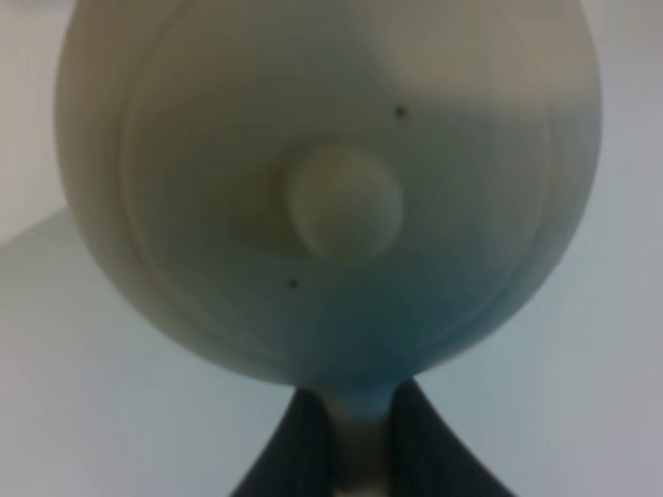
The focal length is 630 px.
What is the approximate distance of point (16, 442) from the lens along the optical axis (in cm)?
20.5

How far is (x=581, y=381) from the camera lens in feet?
0.71

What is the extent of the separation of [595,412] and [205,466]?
0.13m

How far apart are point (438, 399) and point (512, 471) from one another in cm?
3.7

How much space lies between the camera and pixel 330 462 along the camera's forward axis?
0.333 ft

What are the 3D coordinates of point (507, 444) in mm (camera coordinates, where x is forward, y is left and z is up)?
(222, -60, -68)

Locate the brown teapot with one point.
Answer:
(332,186)

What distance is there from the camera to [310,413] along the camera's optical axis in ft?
0.34

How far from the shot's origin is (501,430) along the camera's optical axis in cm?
22.1

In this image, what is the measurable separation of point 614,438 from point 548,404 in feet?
0.09

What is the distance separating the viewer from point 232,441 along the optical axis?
20.4 centimetres

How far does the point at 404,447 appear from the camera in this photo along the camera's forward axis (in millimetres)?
94

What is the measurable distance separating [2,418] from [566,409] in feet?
0.61

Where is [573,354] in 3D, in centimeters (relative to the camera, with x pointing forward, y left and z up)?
(21.5, -8.1, -3.6)

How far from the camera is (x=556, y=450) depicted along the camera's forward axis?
22.2cm
